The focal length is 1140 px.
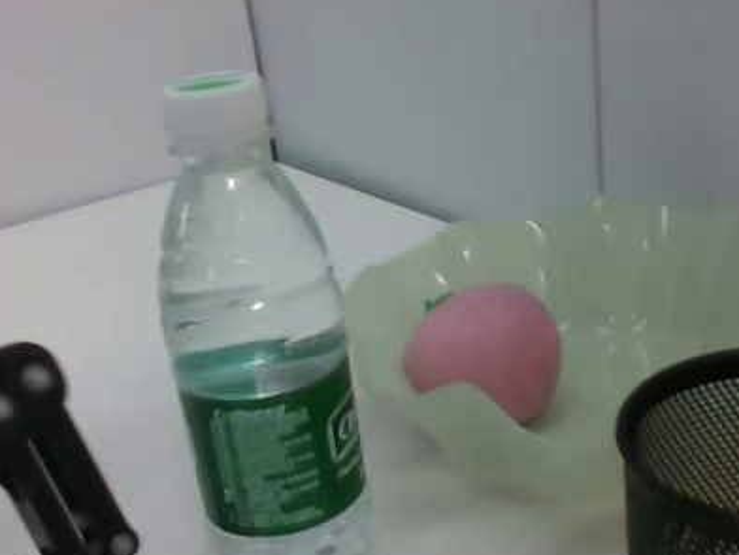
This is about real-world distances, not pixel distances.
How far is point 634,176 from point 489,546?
0.791 feet

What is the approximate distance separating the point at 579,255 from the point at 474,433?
0.574 ft

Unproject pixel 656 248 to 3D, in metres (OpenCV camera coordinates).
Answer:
(0.137, -0.014, 0.540)

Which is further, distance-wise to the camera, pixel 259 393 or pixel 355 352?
pixel 355 352

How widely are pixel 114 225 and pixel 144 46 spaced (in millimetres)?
141

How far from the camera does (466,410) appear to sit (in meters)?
0.40

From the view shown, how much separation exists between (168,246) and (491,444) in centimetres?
13.4

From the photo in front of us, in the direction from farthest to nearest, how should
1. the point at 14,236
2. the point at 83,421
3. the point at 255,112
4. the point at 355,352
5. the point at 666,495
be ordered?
the point at 14,236, the point at 83,421, the point at 355,352, the point at 255,112, the point at 666,495

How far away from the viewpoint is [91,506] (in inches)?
11.19

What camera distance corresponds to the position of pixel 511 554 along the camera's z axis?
0.40 meters

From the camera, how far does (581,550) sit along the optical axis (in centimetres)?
40.1

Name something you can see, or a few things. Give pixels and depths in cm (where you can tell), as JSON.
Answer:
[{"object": "green fruit plate", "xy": [690, 297], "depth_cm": 52.5}, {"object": "water bottle", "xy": [264, 363]}, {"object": "pink peach", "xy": [483, 352], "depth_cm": 45.2}]

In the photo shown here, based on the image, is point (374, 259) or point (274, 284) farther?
point (374, 259)

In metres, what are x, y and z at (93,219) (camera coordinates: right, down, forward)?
(-0.198, -0.041, 0.834)

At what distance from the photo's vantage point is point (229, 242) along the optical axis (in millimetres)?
359

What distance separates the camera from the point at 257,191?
14.19 inches

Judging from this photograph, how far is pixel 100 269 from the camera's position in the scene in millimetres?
735

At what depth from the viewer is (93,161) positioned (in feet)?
2.83
